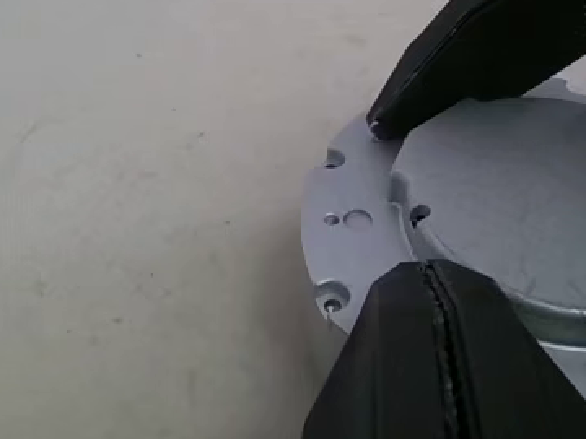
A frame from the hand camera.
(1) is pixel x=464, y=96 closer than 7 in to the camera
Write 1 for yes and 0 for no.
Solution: 1
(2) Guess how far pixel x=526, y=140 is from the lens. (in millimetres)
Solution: about 123 mm
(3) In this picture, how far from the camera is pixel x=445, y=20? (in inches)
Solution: about 5.0 in
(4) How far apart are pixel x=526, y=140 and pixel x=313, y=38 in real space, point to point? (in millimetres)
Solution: about 117 mm
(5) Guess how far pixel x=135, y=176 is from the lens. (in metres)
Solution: about 0.176 m
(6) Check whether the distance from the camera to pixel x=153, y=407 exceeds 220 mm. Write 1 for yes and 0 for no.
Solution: 0
